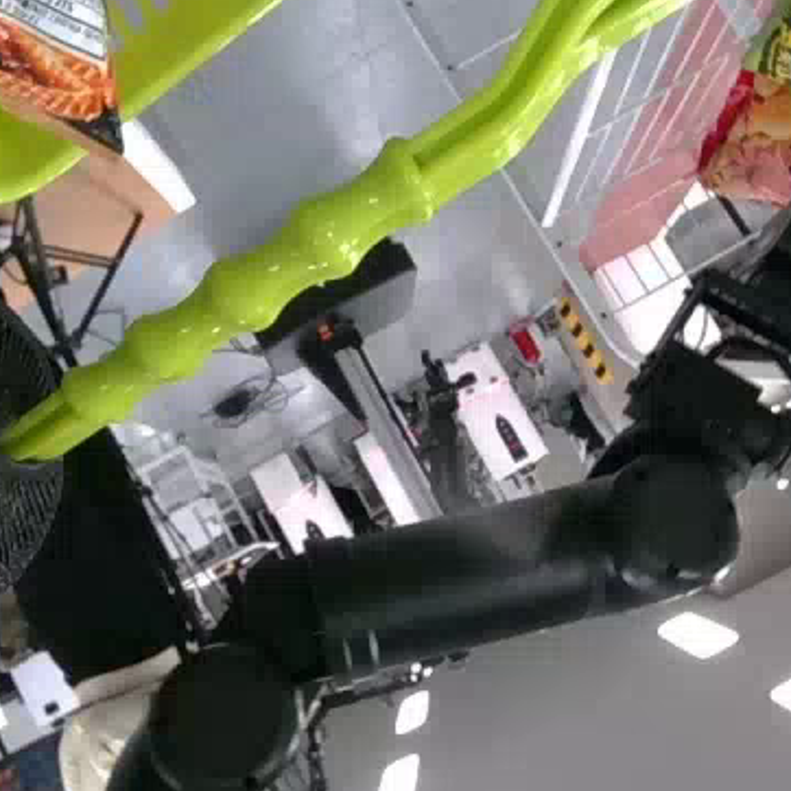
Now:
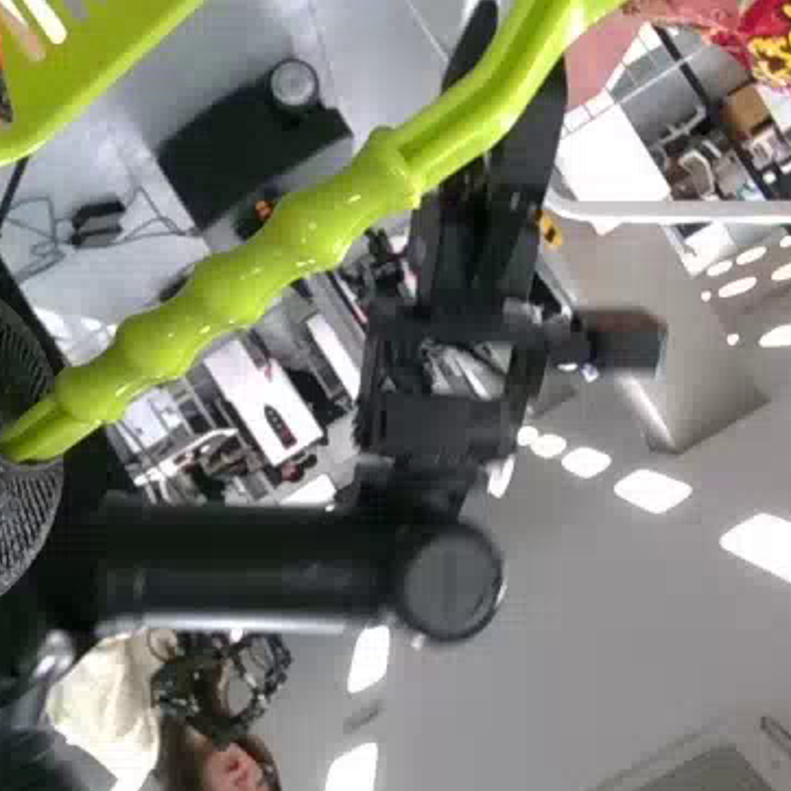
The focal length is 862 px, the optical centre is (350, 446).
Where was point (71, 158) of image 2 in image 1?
[149, 277]
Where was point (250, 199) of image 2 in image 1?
[313, 324]
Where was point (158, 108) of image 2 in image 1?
[229, 230]
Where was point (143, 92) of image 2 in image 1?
[217, 218]
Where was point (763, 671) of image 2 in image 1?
out of view
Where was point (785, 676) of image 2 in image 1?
out of view
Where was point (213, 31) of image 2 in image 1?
[292, 168]
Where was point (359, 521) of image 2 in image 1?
moved
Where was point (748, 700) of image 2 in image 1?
out of view
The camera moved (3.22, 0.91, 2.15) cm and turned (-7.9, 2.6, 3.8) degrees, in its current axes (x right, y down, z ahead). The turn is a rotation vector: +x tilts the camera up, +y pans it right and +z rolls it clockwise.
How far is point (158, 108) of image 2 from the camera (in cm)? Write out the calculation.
Same point in image 1: (229, 230)
Lens distortion: small
Corrected for the turn = (229, 230) rotated by (7.9, -2.6, -3.8) degrees = (163, 107)
Parallax in x = 163 − 158 = 5 px, too small to triangulate
Estimated depth ≈ 266.5 cm
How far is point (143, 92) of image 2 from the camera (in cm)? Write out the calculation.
Same point in image 1: (217, 218)
Lens distortion: small
Corrected for the turn = (217, 218) rotated by (7.9, -2.6, -3.8) degrees = (149, 94)
Parallax in x = 149 − 143 = 6 px, too small to triangulate
Estimated depth ≈ 253.9 cm
